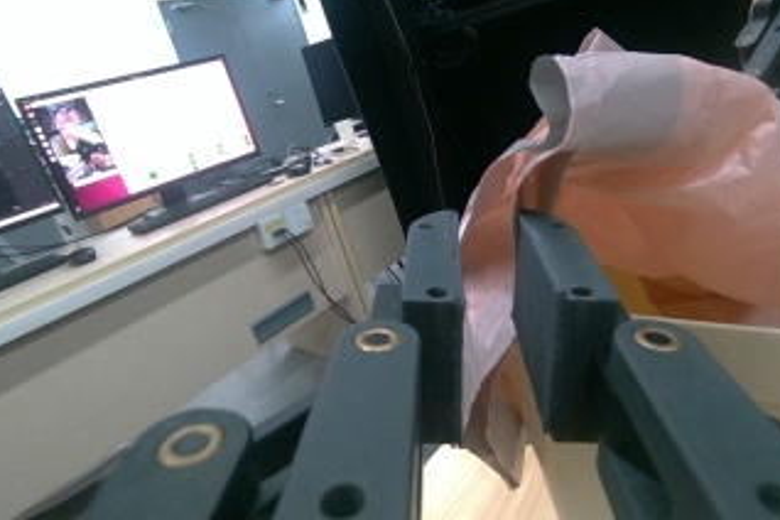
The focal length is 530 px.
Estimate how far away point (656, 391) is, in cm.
6.1
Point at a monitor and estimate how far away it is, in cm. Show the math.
Location: (138, 133)
Edges: (51, 165), (247, 123)
Size in pixels = √((247 − 51)² + (165 − 123)²) = 200 px
Physical size ≈ 58.7 cm
Depth = focal length × physical size ÷ size in pixels = 530 × 58.7 ÷ 200 = 155.6 cm
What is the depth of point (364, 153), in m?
1.79
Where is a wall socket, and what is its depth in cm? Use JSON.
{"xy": [293, 219], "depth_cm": 155.7}
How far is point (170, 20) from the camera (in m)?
4.52
